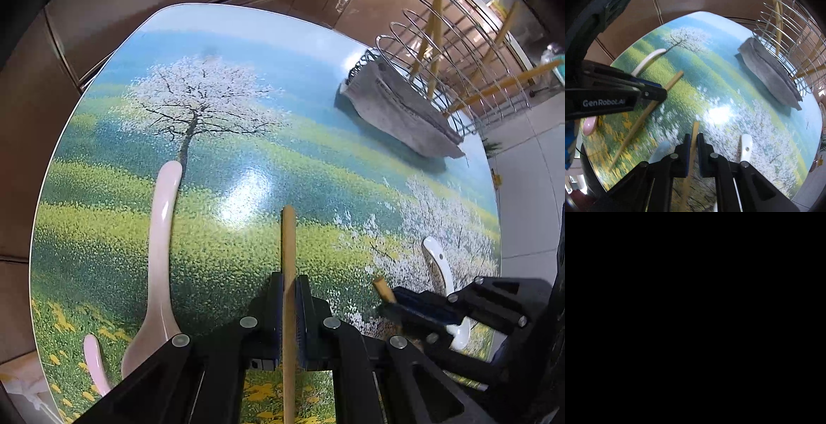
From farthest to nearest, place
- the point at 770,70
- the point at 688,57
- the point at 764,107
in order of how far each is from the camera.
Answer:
the point at 688,57, the point at 764,107, the point at 770,70

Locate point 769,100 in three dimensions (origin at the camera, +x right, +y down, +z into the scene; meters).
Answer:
(0.128, -0.015, 0.137)

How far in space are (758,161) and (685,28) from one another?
1.067ft

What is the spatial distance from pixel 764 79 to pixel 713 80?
0.087 metres

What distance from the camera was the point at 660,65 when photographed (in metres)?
0.165

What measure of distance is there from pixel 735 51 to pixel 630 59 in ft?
0.779

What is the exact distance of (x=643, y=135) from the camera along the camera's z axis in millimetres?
134

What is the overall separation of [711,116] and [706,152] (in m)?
0.060

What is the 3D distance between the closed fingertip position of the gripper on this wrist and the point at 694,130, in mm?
9

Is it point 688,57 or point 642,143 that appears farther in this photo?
point 688,57

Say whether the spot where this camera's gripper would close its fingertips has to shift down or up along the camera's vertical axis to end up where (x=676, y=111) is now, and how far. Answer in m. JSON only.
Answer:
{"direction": "up", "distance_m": 0.034}

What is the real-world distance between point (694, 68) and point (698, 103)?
0.064m

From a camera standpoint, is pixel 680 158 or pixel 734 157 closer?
pixel 680 158

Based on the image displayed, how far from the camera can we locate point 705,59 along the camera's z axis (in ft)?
0.533

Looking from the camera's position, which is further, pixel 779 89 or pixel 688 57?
pixel 688 57

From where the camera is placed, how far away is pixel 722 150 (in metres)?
0.123

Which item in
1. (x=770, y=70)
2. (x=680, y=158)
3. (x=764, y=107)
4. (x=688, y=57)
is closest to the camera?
(x=680, y=158)

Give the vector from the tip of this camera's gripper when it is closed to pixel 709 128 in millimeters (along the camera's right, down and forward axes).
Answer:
(20, -12, 3)

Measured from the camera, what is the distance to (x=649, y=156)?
12.5 centimetres

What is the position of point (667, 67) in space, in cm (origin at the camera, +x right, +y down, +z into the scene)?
(-4.8, -7.4, 16.2)

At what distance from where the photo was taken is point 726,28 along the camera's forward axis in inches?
7.56

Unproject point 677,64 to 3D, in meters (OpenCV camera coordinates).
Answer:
(-0.030, -0.079, 0.162)

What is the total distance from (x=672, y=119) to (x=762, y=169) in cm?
16.2

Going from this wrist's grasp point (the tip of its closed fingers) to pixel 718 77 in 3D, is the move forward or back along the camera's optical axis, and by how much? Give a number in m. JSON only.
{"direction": "forward", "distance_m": 0.022}

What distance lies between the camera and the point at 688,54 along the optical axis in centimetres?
16.8

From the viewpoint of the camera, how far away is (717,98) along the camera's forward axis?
0.468ft

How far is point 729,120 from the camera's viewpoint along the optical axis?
0.133 m
